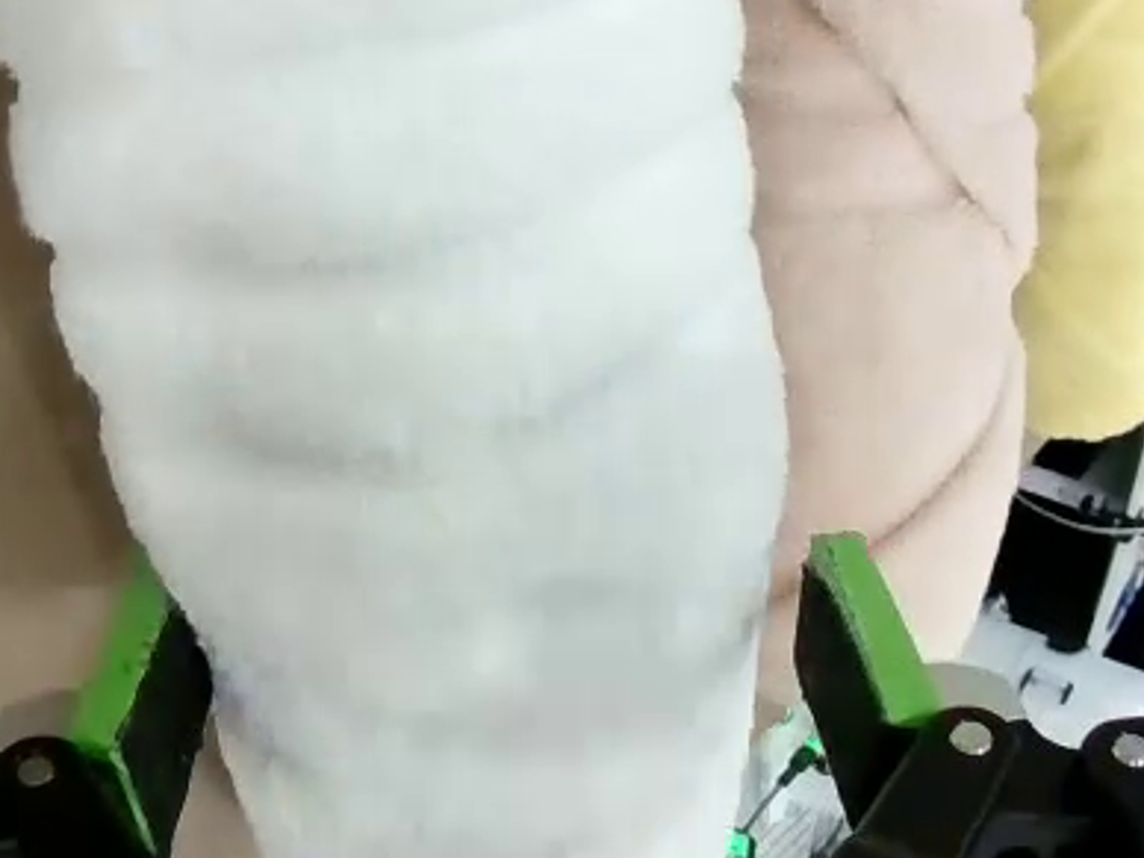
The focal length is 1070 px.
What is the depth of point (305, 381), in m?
0.09
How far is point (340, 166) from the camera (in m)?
0.08
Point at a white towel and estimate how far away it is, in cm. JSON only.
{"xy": [361, 7], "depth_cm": 7.8}
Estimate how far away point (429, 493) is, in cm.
9.6
